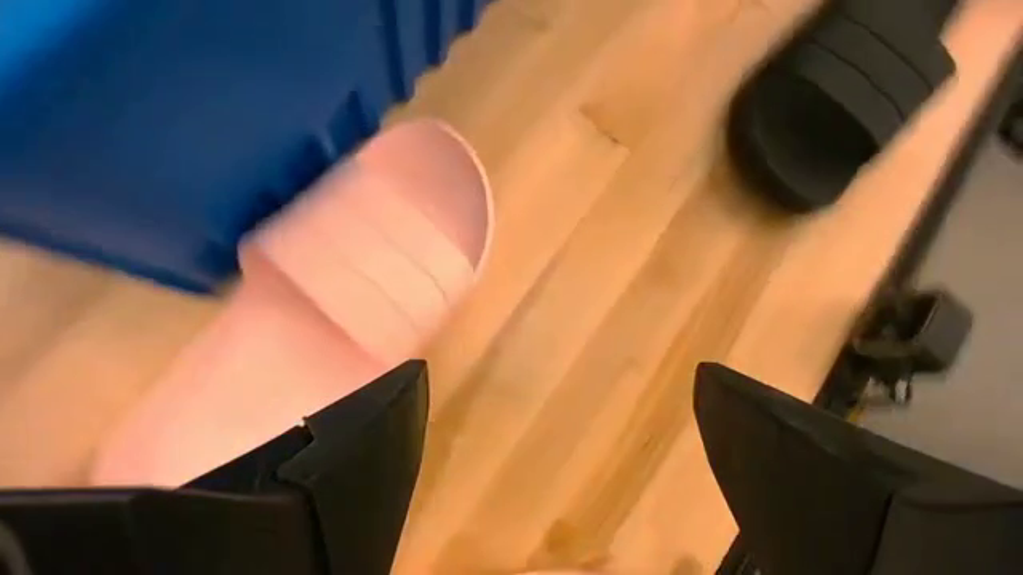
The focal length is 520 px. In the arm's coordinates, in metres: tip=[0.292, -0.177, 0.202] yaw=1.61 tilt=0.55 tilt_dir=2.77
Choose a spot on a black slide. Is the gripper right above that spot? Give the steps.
Black slide: at (833, 96)
Where the gripper would land: (454, 375)
Offset right in the picture ≈ 0.212 m
Offset up in the picture ≈ 0.161 m
Picture right, in the arm's axes = (cos(yaw), sin(yaw)) = (cos(1.61), sin(1.61)) = (-0.039, 0.999)
Picture up, in the arm's axes = (-sin(yaw), cos(yaw)) = (-0.999, -0.039)
Move = offset right · picture right + offset up · picture up = 0.212 · (-0.039, 0.999) + 0.161 · (-0.999, -0.039) = (-0.169, 0.206) m
Target = tip + move = (0.292, -0.177) + (-0.169, 0.206) = (0.123, 0.029) m
Distance to move = √((-0.169)² + 0.206²) = 0.266 m
Lined up (within 0.02 m)? 0.266 ≥ 0.02, so no
